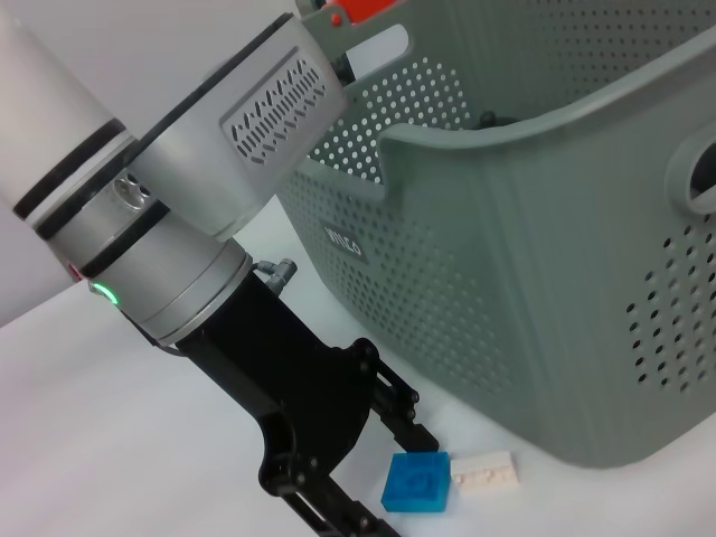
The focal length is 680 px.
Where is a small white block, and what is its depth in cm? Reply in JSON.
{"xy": [486, 470], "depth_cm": 34.5}
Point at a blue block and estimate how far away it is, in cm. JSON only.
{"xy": [416, 483], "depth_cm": 35.6}
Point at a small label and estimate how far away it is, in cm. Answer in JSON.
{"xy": [341, 238], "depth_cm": 39.8}
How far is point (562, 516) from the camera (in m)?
0.321
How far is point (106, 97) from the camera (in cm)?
73.3
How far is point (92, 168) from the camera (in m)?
0.244
